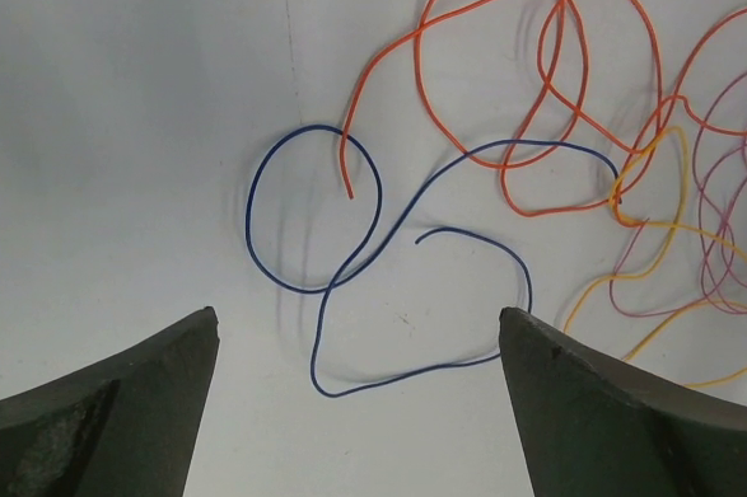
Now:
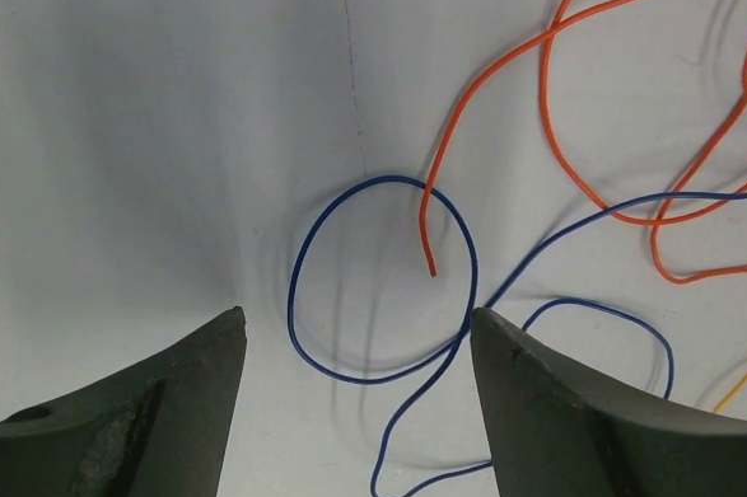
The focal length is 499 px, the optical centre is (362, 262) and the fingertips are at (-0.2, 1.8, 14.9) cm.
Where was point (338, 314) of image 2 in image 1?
[281, 234]
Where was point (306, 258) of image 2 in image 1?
[258, 186]
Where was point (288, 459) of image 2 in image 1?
[240, 367]
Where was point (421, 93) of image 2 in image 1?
[338, 67]
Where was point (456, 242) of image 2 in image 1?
[366, 177]
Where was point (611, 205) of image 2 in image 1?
[470, 151]
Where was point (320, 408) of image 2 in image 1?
[268, 317]
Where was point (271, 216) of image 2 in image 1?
[233, 152]
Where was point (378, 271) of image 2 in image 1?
[311, 198]
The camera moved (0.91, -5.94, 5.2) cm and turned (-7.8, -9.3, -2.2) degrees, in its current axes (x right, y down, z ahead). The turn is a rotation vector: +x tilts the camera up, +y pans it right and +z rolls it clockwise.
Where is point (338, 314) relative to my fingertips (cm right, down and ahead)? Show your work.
Match in image 1: (281, 234)
Lens distortion: small
Corrected for the turn = (281, 234) rotated by (7.8, 9.3, 2.2) degrees = (365, 164)
Parallax in y = 164 - 314 = -150 px
Pixels from centre = 164 - 262 = -98 px
Depth = (focal length * move down - pixels from centre * move ahead) / parallax = (499 * (-5.94) - (-98) * 5.2) / (-150) = (-2964.06 - (-509.6)) / (-150) = -2454.46 / (-150) = 16.4 cm
Right of the camera = (x - centre x) * depth / focal length = (338 - 362) * 16.4 / 499 = -0.8 cm
Down from the camera = (y - centre y) * depth / focal length = (314 - 262) * 16.4 / 499 = 1.7 cm
From the fingertips = (right, down, depth) - fingertips = (-0.8, 1.7, 16.4) - (-0.2, 1.8, 14.9) = (-0.6, -0.1, 1.5) cm
Would closing now pinch that exact spot? maybe
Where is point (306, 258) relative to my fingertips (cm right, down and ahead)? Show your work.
Match in image 1: (258, 186)
Lens distortion: small
Corrected for the turn = (258, 186) rotated by (7.8, 9.3, 2.2) degrees = (343, 114)
Parallax in y = 114 - 258 = -144 px
Pixels from centre = 114 - 262 = -148 px
Depth = (focal length * move down - pixels from centre * move ahead) / parallax = (499 * (-5.94) - (-148) * 5.2) / (-144) = (-2964.06 - (-769.6)) / (-144) = -2194.46 / (-144) = 15.2 cm
Right of the camera = (x - centre x) * depth / focal length = (306 - 362) * 15.2 / 499 = -1.7 cm
Down from the camera = (y - centre y) * depth / focal length = (258 - 262) * 15.2 / 499 = -0.1 cm
From the fingertips = (right, down, depth) - fingertips = (-1.7, -0.1, 15.2) - (-0.2, 1.8, 14.9) = (-1.5, -1.9, 0.3) cm
Would closing now pinch that exact spot? no
